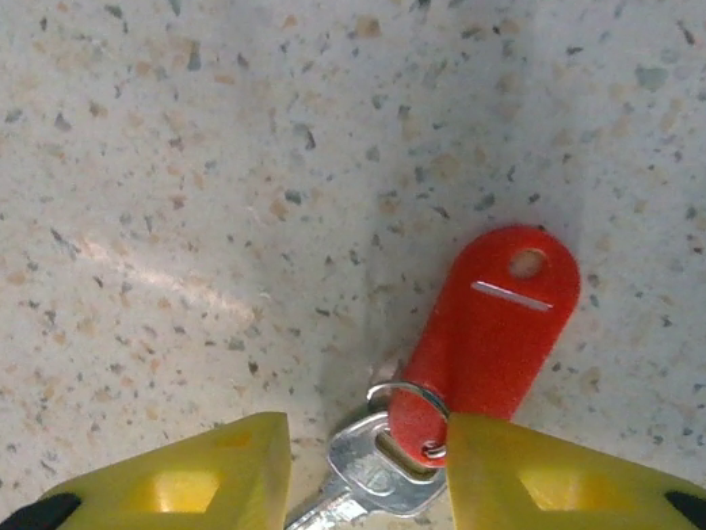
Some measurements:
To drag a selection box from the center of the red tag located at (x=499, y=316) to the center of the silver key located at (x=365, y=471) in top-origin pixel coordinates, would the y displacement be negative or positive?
Positive.
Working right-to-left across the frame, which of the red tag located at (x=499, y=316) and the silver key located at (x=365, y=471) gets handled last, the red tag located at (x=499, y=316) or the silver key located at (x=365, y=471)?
The silver key.
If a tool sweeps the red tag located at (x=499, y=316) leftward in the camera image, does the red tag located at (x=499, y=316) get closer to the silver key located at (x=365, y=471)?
Yes.
